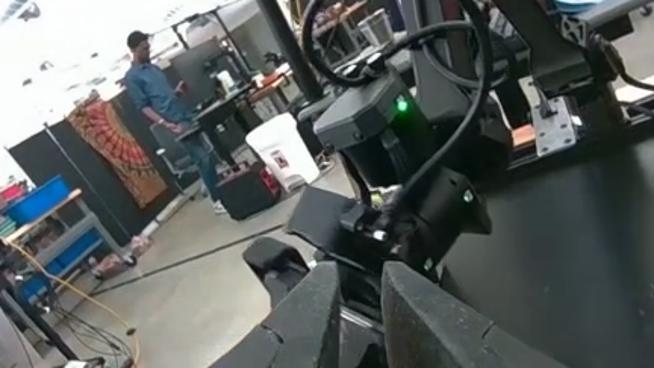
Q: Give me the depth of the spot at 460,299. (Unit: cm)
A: 52.9 centimetres
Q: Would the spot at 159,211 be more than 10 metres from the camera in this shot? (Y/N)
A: N
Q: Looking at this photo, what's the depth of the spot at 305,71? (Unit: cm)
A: 127.6 centimetres
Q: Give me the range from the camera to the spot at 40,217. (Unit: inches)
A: 175.5 inches
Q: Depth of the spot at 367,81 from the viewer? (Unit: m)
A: 0.349 metres
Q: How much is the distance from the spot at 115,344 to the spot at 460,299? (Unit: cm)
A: 341.9 centimetres
